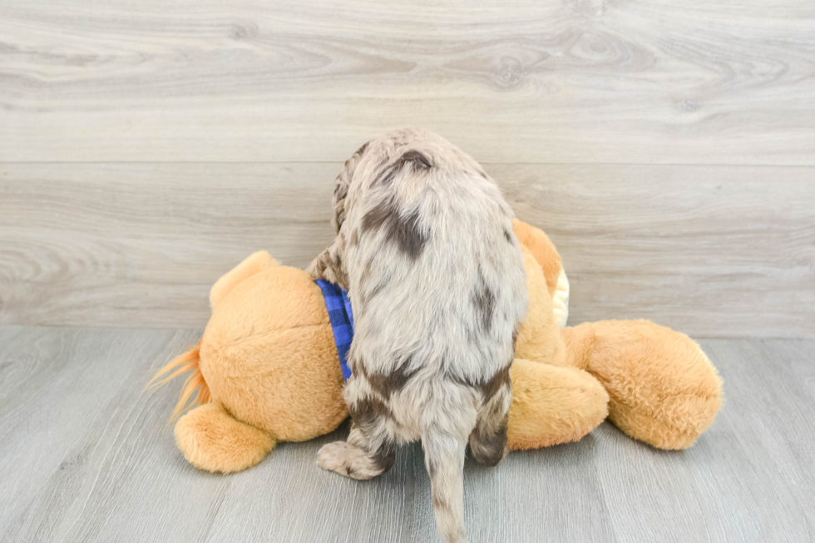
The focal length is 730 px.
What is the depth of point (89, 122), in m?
0.735
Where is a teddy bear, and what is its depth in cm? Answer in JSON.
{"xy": [305, 373], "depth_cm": 61.5}
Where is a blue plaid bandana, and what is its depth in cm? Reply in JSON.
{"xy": [339, 321], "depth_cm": 61.9}
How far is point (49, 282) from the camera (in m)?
0.810
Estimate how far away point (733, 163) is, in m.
0.723
